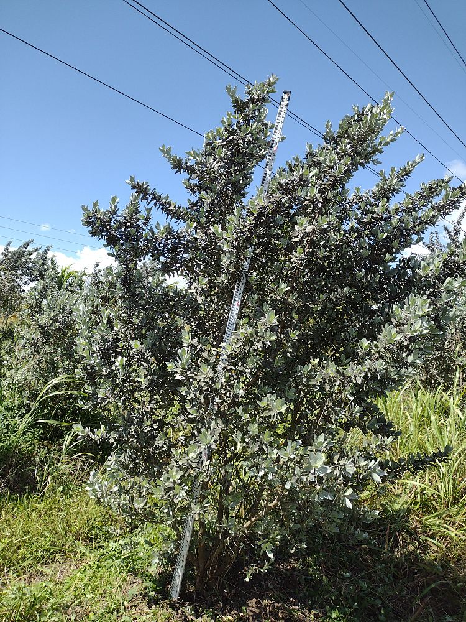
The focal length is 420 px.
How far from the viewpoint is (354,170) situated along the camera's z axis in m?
2.57

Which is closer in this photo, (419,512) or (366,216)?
(366,216)

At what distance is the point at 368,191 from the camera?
275 cm

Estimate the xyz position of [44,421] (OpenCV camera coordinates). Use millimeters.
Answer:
(-1819, 1064, 4008)

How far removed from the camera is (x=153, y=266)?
306 centimetres

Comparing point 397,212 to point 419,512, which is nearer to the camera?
point 397,212

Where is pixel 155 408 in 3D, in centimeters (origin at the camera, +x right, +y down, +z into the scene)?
(-48, 60, 258)

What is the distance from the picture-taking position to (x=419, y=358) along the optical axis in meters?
2.15

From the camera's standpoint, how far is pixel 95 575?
283 cm

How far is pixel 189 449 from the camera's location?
7.45 feet

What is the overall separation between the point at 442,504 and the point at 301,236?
305 cm

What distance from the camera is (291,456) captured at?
211 cm

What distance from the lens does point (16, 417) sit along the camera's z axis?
167 inches

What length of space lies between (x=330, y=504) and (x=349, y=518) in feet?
2.89

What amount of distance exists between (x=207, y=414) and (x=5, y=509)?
2.28 metres

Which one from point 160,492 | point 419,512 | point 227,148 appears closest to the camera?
point 160,492

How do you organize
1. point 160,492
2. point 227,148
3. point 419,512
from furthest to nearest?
1. point 419,512
2. point 227,148
3. point 160,492

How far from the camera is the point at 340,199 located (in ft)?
8.59

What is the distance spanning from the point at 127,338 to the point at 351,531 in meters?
2.03

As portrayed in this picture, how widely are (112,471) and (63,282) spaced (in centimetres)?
573

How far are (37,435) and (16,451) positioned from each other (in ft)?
1.38

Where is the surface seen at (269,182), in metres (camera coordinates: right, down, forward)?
(0.23, -0.81, 2.61)

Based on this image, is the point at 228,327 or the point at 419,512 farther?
the point at 419,512
